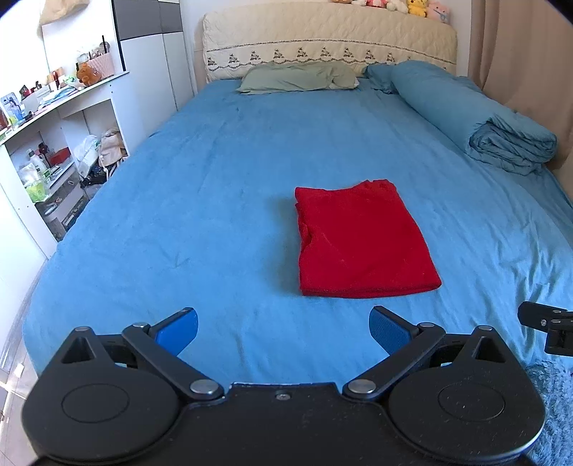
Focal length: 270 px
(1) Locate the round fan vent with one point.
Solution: no round fan vent in view
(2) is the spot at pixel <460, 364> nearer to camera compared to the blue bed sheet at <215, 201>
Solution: yes
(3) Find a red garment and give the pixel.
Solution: <361, 241>
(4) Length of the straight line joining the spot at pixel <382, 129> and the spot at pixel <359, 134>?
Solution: 115mm
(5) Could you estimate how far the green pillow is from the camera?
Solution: 1215mm
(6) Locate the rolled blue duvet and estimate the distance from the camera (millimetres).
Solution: <475, 114>, 614mm
